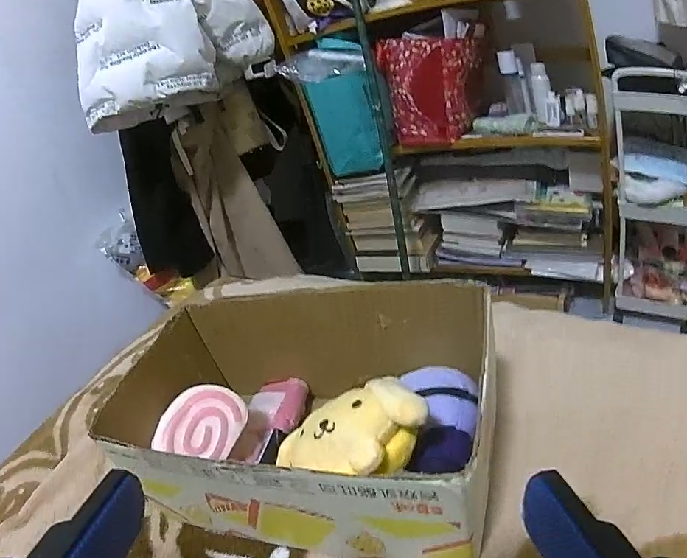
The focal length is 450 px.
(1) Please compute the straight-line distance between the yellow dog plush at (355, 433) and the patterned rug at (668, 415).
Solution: Roughly 24.4 cm
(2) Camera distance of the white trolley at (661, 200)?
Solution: Roughly 73.6 cm
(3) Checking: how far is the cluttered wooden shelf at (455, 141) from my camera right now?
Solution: Roughly 95.5 cm
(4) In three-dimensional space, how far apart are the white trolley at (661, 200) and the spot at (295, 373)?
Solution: Roughly 80.3 cm
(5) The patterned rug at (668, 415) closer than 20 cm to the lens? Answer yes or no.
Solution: No
